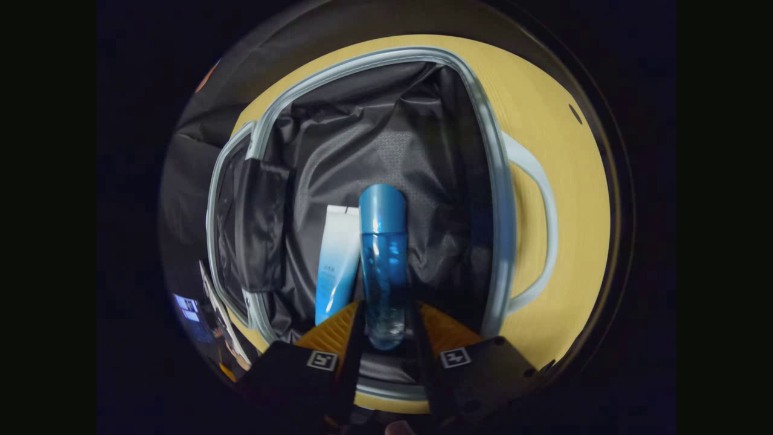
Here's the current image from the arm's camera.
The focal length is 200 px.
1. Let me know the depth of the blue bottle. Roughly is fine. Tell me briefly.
Approximately 14 cm.
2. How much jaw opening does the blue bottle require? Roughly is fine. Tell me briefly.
Close to 3 cm.
